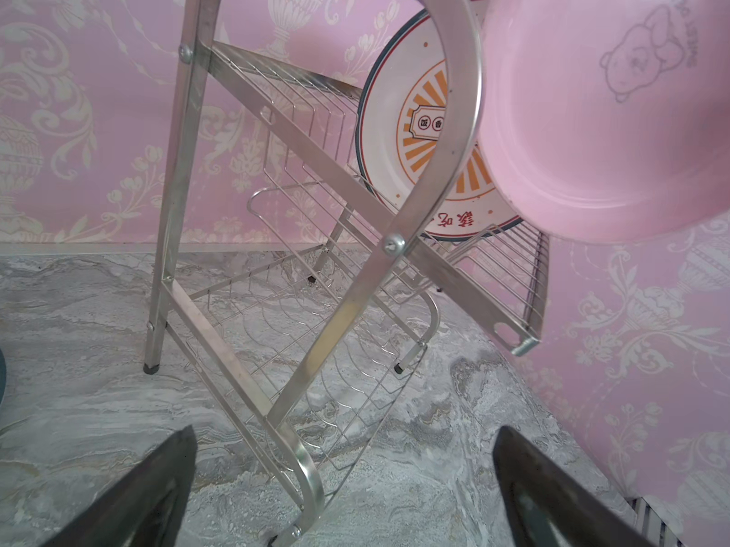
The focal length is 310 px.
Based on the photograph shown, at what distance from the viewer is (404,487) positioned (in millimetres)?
419

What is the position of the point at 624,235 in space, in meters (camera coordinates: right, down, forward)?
(0.165, -0.023, 0.208)

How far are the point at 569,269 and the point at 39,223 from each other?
971 mm

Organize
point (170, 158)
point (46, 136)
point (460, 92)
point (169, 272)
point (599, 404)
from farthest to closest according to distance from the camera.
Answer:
point (599, 404) → point (46, 136) → point (169, 272) → point (170, 158) → point (460, 92)

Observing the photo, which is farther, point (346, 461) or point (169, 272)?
point (346, 461)

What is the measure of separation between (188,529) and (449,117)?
37.8 cm

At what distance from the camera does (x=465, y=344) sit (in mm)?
731

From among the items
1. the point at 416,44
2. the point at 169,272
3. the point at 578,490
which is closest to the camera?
the point at 578,490

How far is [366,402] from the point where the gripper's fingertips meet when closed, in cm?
39.8

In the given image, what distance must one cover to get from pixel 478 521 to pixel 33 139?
720 millimetres

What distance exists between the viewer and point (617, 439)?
0.70 metres

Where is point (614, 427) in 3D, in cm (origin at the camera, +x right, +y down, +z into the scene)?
(53.0, 30.8, 69.8)

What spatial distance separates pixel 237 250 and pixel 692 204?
56.6 centimetres

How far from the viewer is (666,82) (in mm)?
191

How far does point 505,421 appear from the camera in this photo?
0.62 metres

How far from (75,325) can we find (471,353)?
2.310 ft

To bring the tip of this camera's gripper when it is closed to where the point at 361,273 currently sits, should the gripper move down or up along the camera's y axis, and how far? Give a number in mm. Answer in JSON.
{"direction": "up", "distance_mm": 49}

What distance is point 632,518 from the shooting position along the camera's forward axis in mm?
615

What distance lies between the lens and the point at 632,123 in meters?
0.20

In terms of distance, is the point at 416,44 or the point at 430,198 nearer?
the point at 430,198

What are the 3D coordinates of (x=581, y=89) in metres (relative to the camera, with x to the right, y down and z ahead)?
(0.130, -0.105, 0.194)

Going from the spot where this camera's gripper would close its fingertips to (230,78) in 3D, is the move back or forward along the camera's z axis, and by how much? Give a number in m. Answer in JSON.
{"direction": "forward", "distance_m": 0.078}

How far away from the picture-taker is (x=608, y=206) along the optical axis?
212 millimetres

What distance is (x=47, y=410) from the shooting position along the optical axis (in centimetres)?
27.8

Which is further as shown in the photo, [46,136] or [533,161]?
[46,136]

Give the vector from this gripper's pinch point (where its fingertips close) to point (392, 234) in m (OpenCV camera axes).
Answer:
(0.018, -0.065, 0.042)

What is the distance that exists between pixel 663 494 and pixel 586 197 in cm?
77.2
